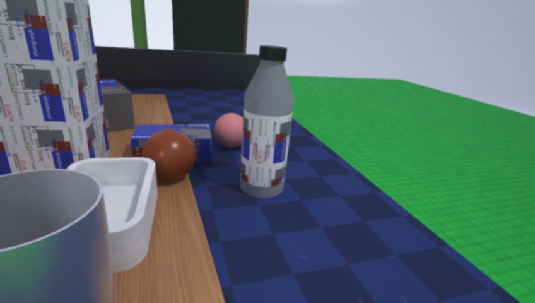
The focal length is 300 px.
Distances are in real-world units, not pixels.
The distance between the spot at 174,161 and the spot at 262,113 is 117 millimeters.
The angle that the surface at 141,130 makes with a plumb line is 90°.
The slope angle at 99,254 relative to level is 89°.
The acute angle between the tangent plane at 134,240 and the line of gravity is 0°.
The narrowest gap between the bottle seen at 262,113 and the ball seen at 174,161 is 58 millimeters.
